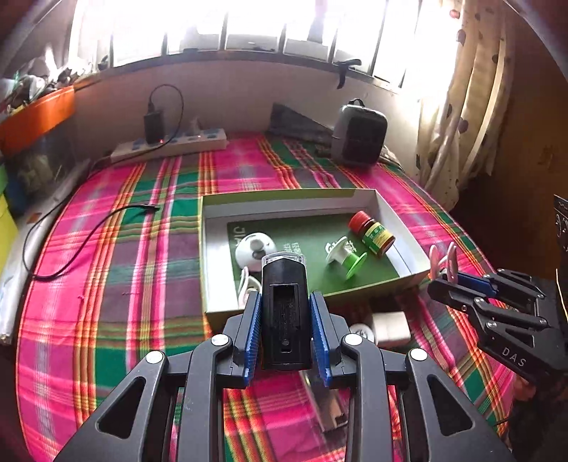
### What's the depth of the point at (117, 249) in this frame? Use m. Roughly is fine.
roughly 0.20 metres

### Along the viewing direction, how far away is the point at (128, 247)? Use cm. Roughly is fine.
roughly 21 centimetres

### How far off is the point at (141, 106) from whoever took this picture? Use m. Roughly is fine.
roughly 0.36 metres

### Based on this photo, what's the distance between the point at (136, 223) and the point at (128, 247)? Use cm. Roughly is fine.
roughly 4 centimetres

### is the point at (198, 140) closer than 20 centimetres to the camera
no

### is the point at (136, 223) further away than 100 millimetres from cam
yes

